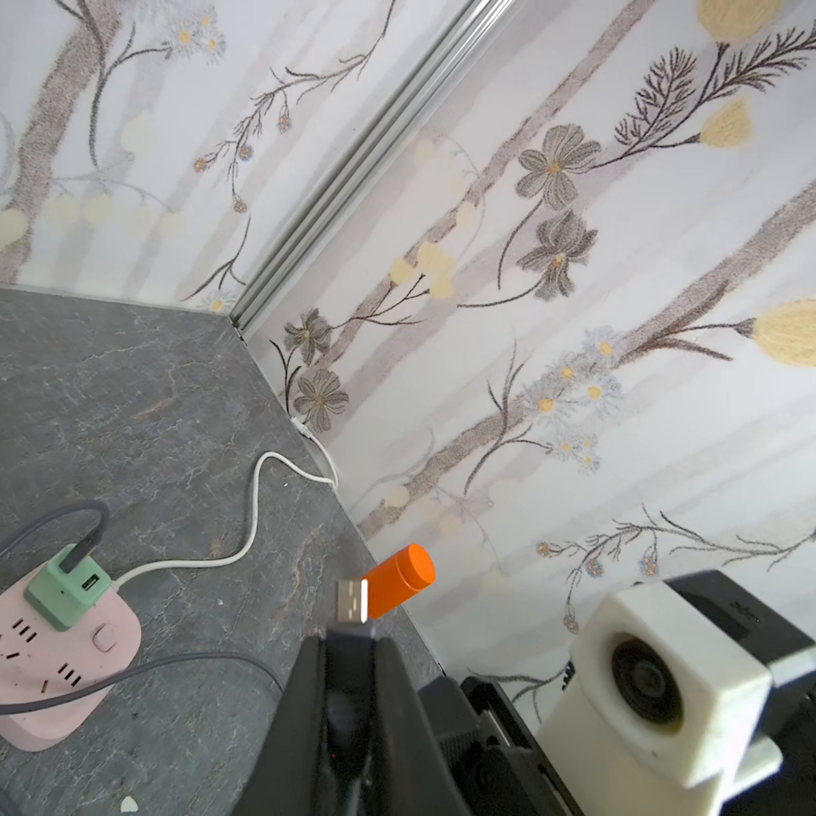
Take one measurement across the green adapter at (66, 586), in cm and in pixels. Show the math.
Actual size ≈ 4.0 cm
Edges: (44, 565), (89, 608)
Size in the image = √((89 − 44)² + (608 − 565)²) = 62 px
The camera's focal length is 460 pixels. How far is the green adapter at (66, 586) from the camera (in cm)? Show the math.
Distance = focal length × actual size ÷ size in the image = 460 × 4.0 ÷ 62 = 29.7 cm
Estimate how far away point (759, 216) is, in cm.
51.8
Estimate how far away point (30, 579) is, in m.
0.331
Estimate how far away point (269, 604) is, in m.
0.513
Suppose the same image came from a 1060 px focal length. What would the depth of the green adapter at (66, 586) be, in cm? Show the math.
Distance = focal length × actual size ÷ size in the image = 1060 × 4.0 ÷ 62 = 68.4 cm
